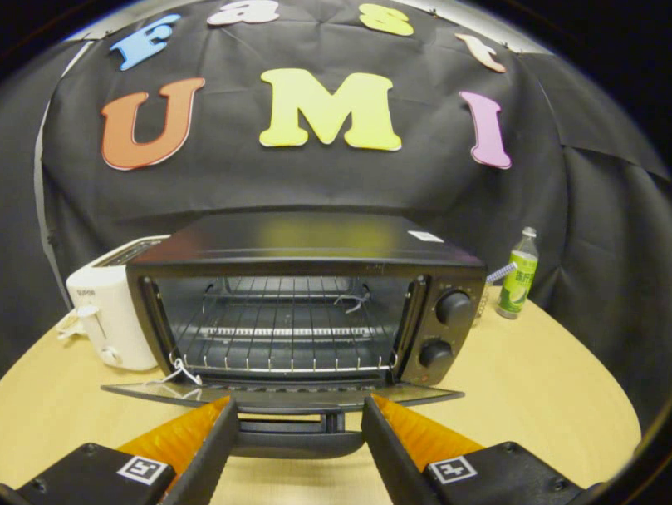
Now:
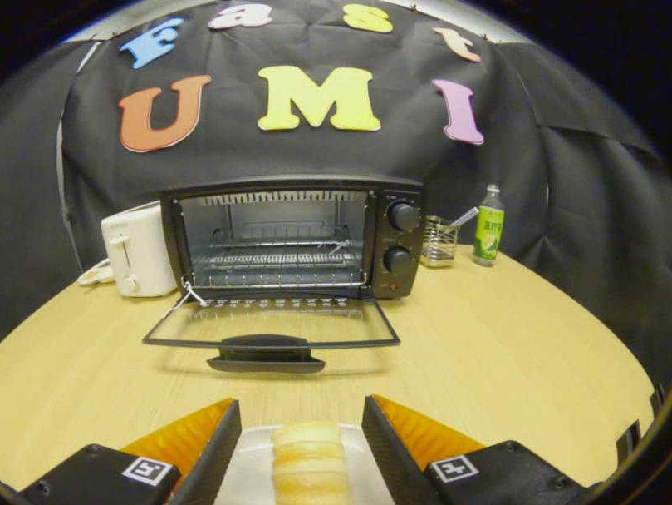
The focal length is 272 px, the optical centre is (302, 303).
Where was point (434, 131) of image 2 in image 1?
[459, 153]
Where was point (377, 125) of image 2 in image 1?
[397, 144]
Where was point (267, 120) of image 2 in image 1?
[271, 134]
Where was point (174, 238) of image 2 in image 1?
[149, 322]
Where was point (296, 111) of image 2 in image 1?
[305, 125]
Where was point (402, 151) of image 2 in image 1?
[424, 175]
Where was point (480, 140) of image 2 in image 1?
[507, 164]
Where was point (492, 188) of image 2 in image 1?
[527, 232]
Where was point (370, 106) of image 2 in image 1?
[389, 121]
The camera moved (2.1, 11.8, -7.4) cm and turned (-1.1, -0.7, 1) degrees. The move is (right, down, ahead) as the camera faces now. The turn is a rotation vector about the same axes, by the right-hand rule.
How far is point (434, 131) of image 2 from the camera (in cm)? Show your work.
Same point in image 1: (459, 153)
Lens distortion: too large to triangulate
Estimated depth: about 59.1 cm
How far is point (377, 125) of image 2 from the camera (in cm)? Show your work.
Same point in image 1: (397, 144)
Lens distortion: too large to triangulate
Estimated depth: about 60.0 cm
